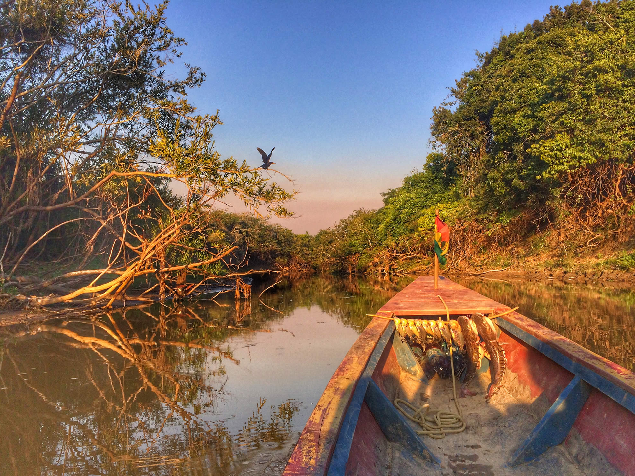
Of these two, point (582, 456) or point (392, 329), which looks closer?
point (582, 456)

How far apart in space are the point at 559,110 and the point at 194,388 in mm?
13842

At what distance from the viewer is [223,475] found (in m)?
3.03

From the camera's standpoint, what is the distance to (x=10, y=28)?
10.2m

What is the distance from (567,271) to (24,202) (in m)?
18.7

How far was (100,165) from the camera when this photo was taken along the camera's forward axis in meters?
11.8

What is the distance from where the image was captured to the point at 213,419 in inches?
160

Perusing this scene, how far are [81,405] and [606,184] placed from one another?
56.3ft

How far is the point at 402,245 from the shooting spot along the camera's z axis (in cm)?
1968

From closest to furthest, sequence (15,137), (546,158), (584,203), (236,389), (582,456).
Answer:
(582,456) < (236,389) < (15,137) < (546,158) < (584,203)

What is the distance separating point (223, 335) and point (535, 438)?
613cm

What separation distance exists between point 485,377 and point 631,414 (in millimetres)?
1896

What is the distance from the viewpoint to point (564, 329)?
7.12 metres

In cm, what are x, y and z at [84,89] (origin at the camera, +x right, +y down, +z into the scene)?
(-710, -453, 1242)

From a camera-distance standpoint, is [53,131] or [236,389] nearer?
[236,389]

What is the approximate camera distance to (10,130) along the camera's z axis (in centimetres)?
1270

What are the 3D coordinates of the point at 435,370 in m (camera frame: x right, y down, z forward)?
(1.25, 1.41, 4.30)

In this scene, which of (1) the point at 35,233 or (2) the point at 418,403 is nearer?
(2) the point at 418,403

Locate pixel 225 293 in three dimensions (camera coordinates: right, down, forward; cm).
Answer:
(-328, 197, 1456)

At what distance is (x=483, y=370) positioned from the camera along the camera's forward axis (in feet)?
14.0

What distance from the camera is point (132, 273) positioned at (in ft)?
31.3

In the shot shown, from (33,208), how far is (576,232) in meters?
18.2

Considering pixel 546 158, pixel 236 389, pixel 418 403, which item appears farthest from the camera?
pixel 546 158
